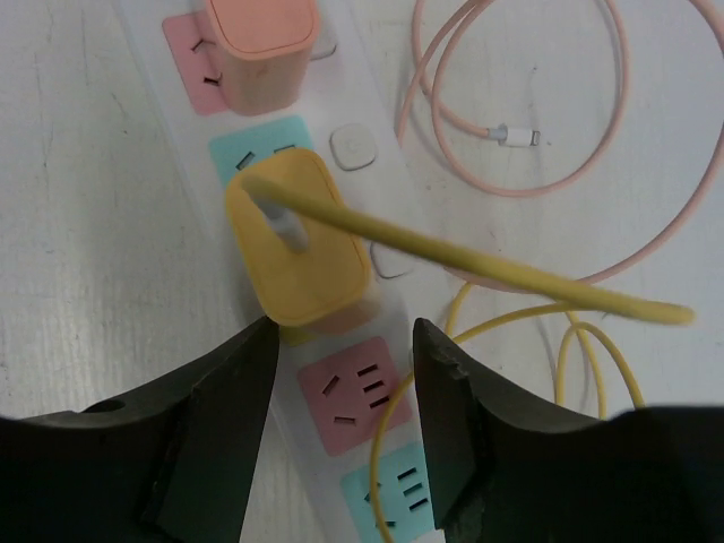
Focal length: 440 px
1. Rejecting the object shown lower in the frame, which of the white power strip located at (341, 96) or the yellow plug located at (328, 285) would be chosen?
The white power strip
2. To bring the camera into contact with one of the white power strip located at (341, 96) or the yellow plug located at (328, 285), which needs more travel?
The white power strip
3. Would the yellow plug located at (328, 285) take up more of the picture if it were relocated to the white power strip located at (341, 96)'s position?
No
